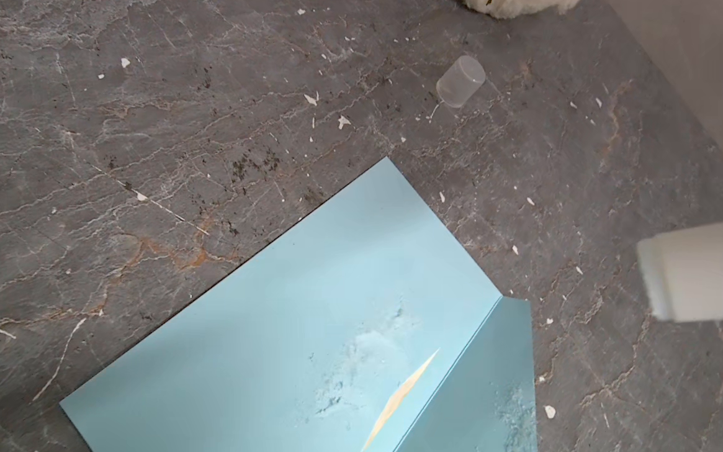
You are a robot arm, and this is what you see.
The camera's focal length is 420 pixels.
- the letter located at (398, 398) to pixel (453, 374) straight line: 40 millimeters
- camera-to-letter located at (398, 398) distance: 208 millimeters
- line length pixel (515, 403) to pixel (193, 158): 217 millimeters
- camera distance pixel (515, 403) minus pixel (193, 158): 39 millimeters
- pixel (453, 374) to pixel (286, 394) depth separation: 53 millimeters
